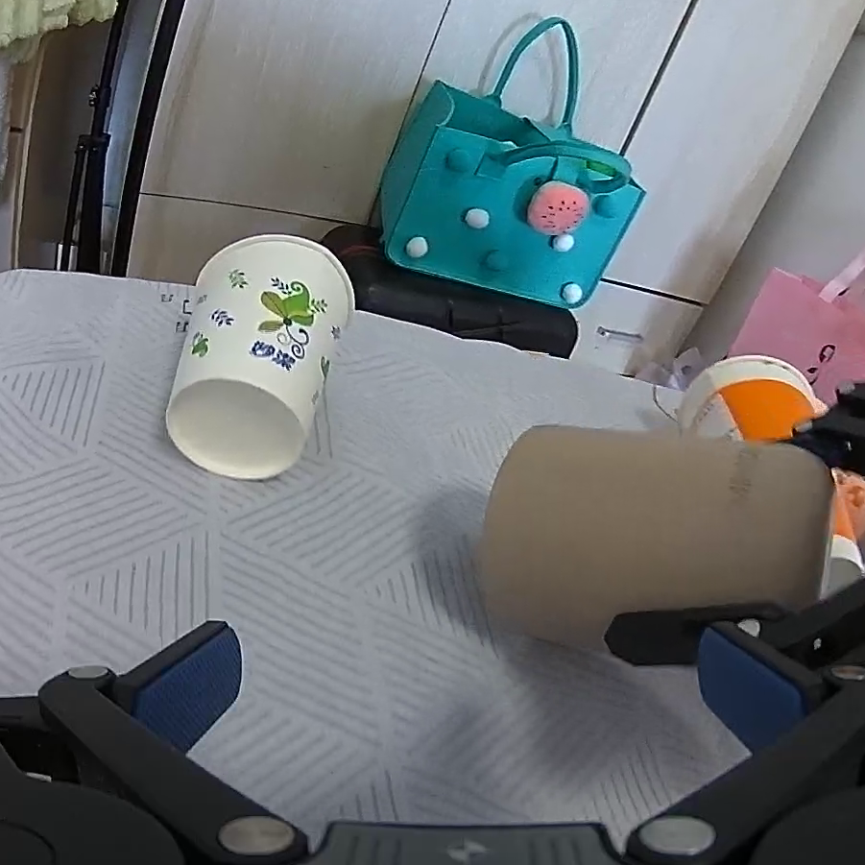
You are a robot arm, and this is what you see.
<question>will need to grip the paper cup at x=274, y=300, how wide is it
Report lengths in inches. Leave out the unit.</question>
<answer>2.2</answer>
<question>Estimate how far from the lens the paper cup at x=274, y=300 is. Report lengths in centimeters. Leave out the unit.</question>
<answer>25.6</answer>
